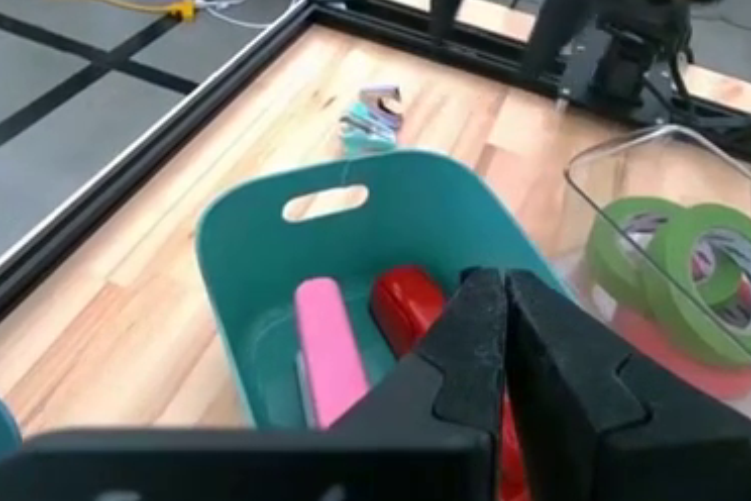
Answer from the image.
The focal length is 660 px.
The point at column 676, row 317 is 2.6 in above the table.
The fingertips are 12.7 in off the table.
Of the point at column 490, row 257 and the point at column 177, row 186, the point at column 177, row 186 is lower.
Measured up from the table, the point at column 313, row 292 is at 3.3 in.
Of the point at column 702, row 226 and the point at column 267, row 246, the point at column 267, row 246 is lower.
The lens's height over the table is 16.0 in.
